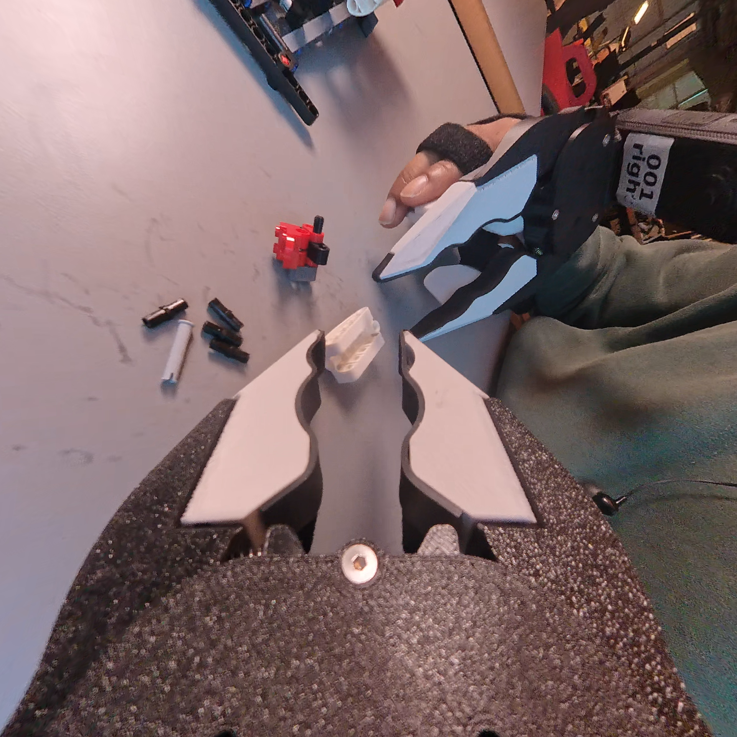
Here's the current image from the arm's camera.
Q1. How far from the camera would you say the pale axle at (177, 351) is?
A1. 0.117m

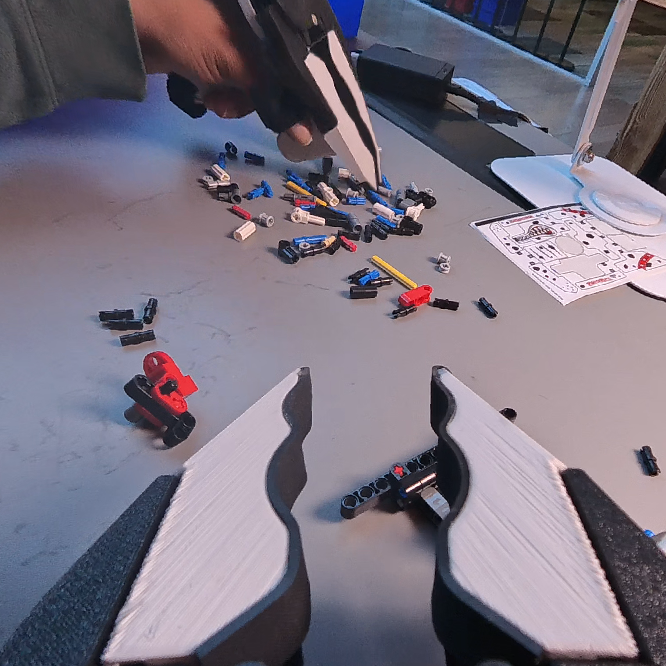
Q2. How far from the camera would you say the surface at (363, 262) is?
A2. 0.329m

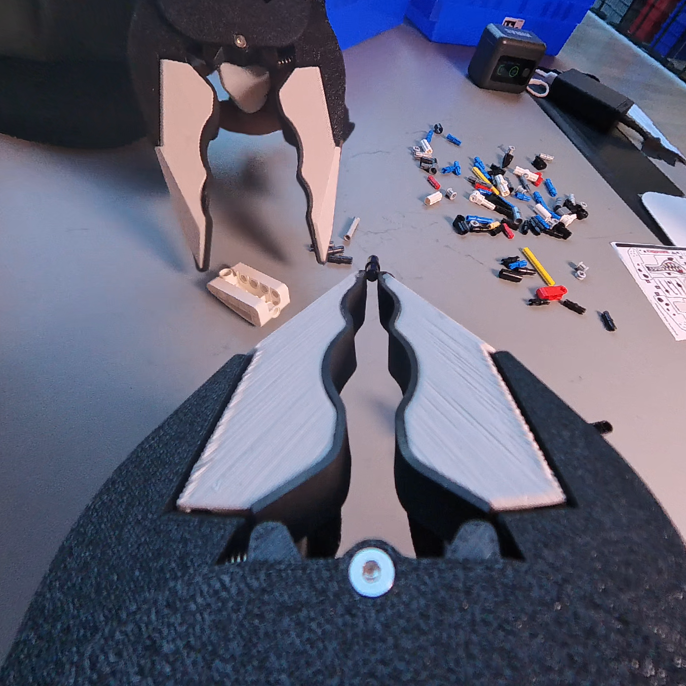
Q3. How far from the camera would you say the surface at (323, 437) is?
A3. 0.077m

